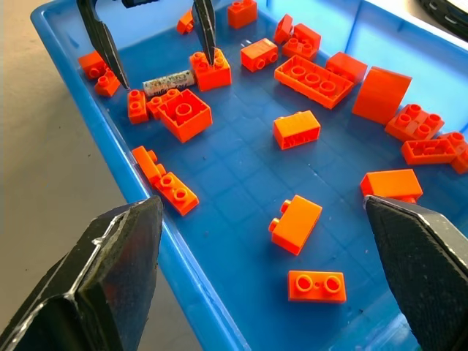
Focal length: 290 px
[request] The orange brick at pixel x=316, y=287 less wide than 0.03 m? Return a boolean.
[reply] true
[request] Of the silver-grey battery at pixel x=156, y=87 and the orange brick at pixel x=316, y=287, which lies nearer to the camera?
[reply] the orange brick
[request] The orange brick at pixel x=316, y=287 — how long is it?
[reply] 0.030 m
